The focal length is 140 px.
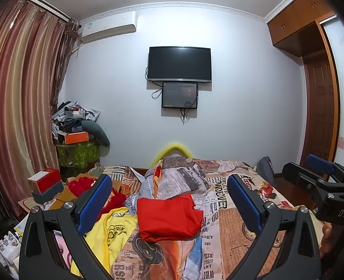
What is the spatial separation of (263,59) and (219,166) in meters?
1.634

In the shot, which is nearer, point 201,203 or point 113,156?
point 201,203

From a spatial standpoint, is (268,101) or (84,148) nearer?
(84,148)

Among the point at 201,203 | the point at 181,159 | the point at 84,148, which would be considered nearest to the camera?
the point at 201,203

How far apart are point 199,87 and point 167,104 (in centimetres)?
42.1

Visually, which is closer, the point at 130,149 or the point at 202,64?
the point at 202,64

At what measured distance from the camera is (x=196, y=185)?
735 millimetres

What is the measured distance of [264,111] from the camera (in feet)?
4.975

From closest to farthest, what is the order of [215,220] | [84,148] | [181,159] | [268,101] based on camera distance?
[215,220]
[181,159]
[84,148]
[268,101]

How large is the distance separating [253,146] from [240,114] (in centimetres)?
47.3

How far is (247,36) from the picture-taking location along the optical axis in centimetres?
130.3

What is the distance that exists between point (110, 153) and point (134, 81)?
95.8cm

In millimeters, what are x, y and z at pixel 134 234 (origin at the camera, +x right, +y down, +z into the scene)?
(-121, 314, 374)

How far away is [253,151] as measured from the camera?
1.631 m

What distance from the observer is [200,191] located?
0.718 meters

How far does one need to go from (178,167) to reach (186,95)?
0.901 metres

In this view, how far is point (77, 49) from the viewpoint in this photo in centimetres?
140.3

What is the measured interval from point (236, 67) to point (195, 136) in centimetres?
102.6

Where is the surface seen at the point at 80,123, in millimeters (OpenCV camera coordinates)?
(-978, -170, 1262)

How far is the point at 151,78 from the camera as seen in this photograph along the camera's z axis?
143.0 centimetres

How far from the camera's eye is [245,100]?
4.927ft

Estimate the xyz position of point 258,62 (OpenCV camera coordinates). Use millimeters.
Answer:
(1152, -1004, 1384)

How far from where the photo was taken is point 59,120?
1272 millimetres
